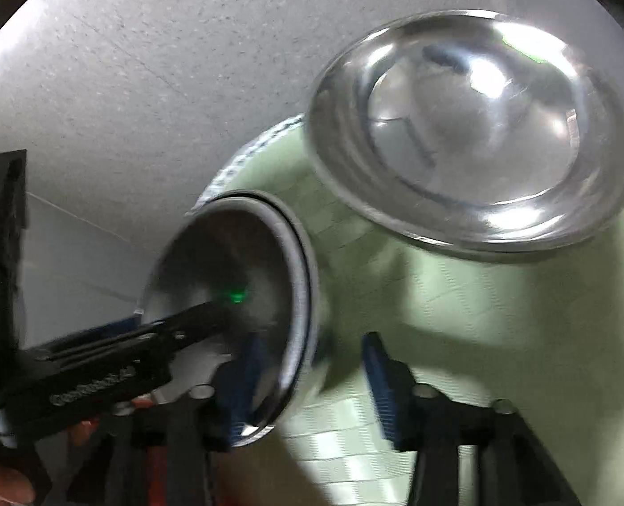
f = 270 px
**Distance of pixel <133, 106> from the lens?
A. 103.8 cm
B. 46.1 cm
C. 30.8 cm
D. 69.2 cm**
D

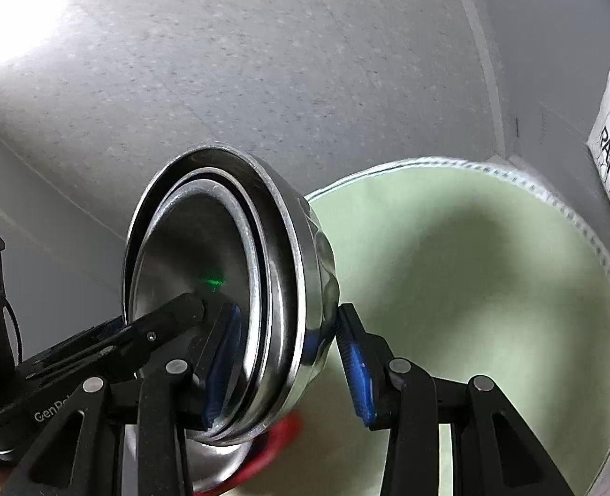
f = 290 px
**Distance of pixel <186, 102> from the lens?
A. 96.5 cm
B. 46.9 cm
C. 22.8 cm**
A

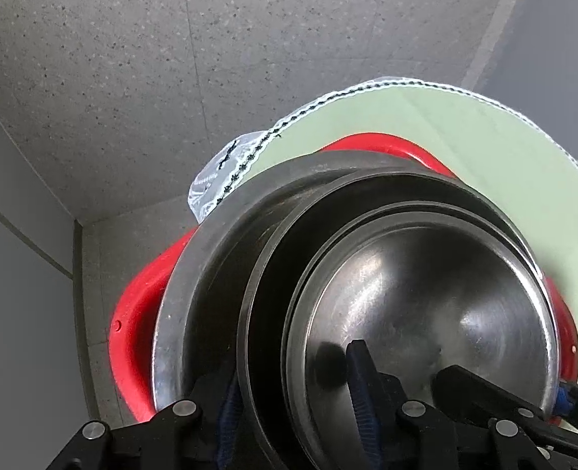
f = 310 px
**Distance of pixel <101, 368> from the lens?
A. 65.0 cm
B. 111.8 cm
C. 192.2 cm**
B

